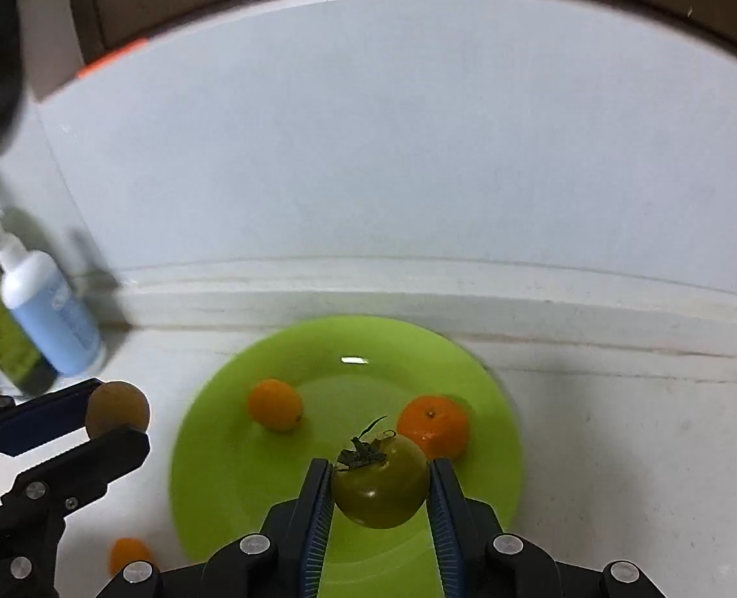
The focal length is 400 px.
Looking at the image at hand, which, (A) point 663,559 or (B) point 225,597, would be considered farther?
(A) point 663,559

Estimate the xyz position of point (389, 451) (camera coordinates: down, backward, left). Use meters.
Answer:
(0.041, -0.103, -0.006)

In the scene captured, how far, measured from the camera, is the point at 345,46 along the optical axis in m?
0.190

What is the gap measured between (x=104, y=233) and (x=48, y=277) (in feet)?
0.221

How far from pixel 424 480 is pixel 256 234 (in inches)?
9.23

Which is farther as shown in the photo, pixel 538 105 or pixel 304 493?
pixel 538 105

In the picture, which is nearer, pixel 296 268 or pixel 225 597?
pixel 225 597

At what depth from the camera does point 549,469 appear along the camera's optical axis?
8.44 inches

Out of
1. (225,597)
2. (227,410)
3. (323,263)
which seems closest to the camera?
(225,597)

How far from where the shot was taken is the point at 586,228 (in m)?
0.239

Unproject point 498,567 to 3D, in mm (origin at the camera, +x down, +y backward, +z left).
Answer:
(53, -64, -27)

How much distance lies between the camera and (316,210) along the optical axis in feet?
0.878

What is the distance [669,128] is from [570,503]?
0.242m

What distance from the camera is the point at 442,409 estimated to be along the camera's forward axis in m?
0.211

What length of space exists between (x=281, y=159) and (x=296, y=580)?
236 mm

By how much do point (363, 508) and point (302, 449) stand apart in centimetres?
15.4

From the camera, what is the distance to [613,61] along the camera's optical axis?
16.2cm

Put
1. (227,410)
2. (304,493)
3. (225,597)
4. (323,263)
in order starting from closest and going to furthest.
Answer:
(225,597) < (304,493) < (227,410) < (323,263)

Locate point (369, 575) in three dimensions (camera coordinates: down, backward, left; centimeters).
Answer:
(14.2, -17.0, 0.1)

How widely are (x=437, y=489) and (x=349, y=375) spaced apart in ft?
0.611

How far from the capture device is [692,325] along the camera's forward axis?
0.813ft

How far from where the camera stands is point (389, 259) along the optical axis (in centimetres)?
28.7

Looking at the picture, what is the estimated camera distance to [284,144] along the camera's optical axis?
237 millimetres
